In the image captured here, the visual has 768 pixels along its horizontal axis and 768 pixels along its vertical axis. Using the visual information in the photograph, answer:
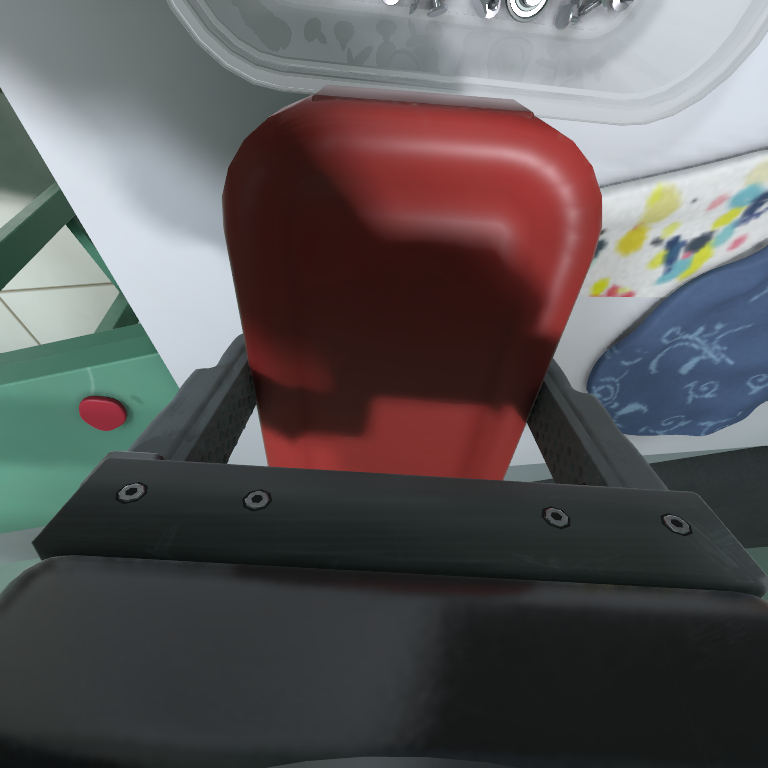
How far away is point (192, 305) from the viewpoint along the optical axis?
250 mm

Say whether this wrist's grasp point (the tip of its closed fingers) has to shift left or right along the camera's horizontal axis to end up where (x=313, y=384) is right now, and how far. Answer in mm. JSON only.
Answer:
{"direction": "left", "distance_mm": 28}

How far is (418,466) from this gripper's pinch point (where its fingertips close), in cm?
4.4

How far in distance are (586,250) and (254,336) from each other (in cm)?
9.6

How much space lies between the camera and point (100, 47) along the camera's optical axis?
6.36 inches

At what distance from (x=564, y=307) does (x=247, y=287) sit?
0.294 feet

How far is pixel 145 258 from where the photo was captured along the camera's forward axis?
0.226 metres

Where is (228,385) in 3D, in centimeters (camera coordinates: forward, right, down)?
(12.5, -4.6, 0.0)

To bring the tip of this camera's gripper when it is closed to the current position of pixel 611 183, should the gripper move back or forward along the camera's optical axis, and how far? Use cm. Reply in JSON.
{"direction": "forward", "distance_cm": 4.9}

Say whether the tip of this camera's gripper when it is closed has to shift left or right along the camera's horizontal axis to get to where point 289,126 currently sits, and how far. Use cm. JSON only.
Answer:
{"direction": "left", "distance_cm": 2.5}

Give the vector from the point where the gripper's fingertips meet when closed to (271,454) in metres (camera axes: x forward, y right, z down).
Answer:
(0.001, -0.048, 0.035)

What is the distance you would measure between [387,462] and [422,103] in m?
0.123

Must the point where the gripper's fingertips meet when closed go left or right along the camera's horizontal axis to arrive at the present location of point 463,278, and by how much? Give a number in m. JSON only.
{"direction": "right", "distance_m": 0.019}

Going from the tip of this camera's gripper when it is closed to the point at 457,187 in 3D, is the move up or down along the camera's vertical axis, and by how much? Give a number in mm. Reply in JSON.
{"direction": "up", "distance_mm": 41}

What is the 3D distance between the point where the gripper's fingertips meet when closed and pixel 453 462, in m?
0.047

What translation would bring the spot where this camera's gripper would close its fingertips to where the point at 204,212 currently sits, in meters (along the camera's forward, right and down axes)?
(0.046, -0.094, -0.079)

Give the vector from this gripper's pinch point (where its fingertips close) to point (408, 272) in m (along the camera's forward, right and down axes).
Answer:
(-0.046, 0.003, -0.024)

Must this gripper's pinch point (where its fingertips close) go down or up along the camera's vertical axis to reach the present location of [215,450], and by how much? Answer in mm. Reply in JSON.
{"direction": "down", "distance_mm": 25}

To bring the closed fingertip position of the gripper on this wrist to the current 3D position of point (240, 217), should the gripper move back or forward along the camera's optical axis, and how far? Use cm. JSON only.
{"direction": "back", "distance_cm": 5.8}

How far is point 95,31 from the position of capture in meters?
0.158
